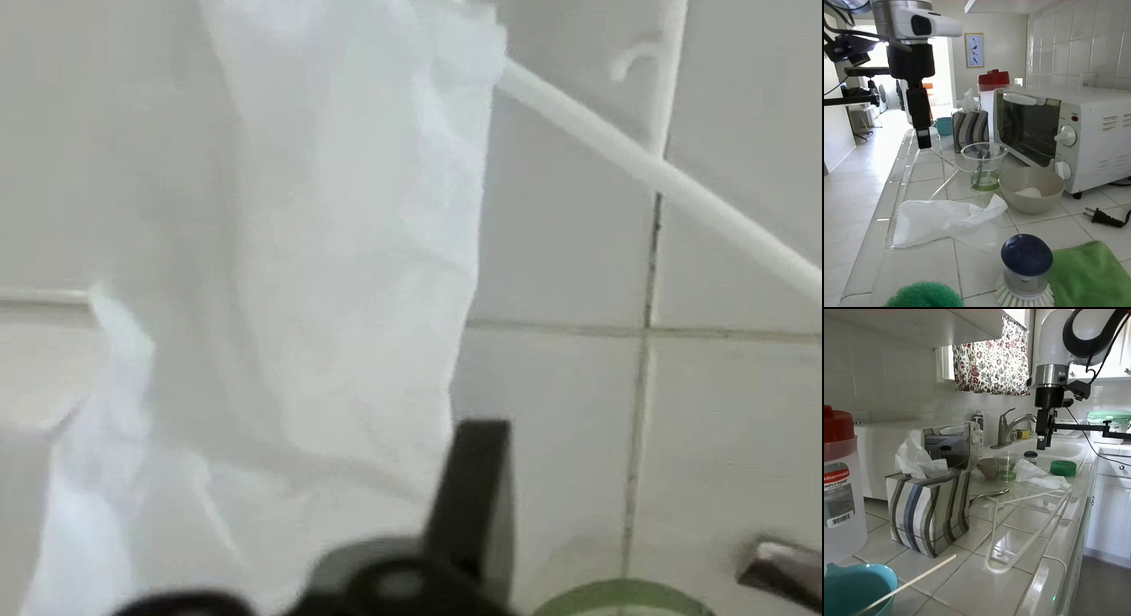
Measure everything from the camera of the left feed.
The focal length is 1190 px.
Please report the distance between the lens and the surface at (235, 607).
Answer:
about 0.115 m
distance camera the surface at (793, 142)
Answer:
about 0.278 m
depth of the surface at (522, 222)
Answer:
about 0.292 m
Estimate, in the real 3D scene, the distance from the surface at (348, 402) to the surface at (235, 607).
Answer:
about 0.188 m
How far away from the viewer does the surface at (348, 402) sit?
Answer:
about 0.302 m
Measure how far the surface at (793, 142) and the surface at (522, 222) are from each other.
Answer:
about 0.069 m
